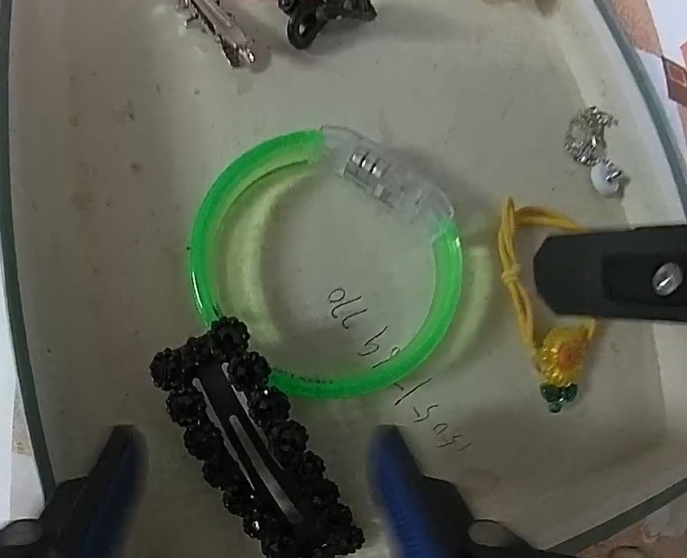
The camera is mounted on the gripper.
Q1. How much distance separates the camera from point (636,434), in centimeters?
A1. 16.1 centimeters.

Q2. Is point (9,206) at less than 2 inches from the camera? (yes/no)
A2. No.

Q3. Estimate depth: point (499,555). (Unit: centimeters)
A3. 7.1 centimeters.

